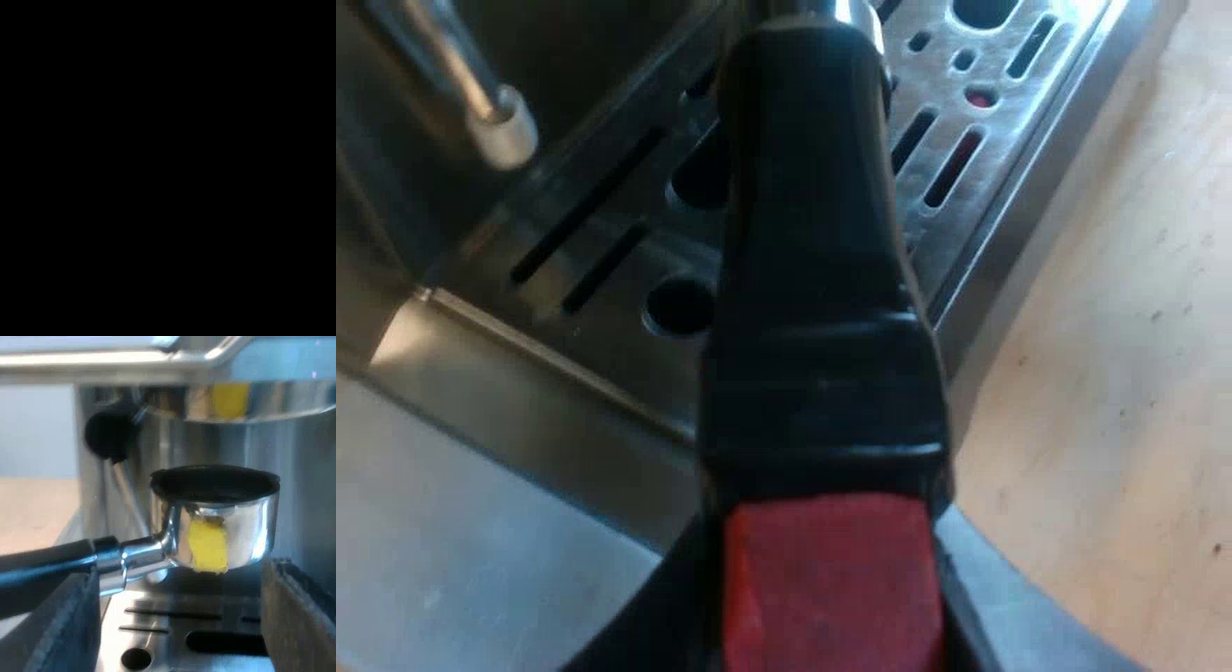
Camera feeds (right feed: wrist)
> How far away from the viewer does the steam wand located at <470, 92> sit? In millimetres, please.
It's 189mm away.
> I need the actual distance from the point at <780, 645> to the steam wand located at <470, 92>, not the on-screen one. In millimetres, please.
Somewhere around 154mm.
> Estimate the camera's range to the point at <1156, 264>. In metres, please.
0.304m from the camera.
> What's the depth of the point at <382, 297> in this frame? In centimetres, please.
The point at <382, 297> sits about 20.7cm away.
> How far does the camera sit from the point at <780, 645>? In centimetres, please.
Its depth is about 8.2cm.
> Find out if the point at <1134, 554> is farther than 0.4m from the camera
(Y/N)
N
